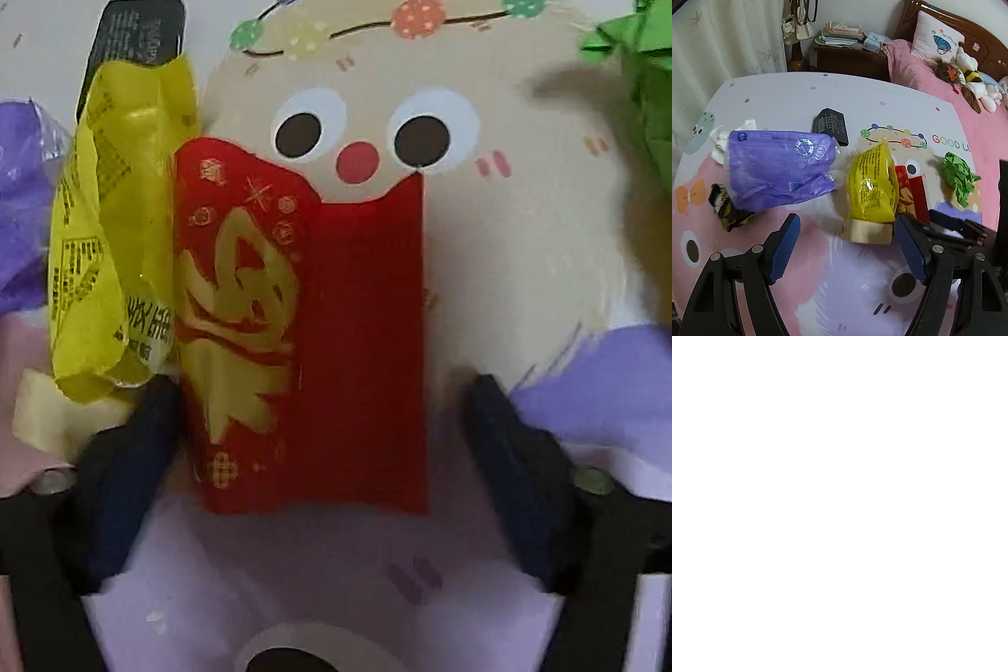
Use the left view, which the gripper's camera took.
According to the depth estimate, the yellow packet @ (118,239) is 11 cm from the camera.
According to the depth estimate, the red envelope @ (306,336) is 14 cm from the camera.
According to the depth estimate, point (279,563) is 14 cm from the camera.
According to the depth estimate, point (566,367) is 12 cm from the camera.
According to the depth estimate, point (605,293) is 11 cm from the camera.
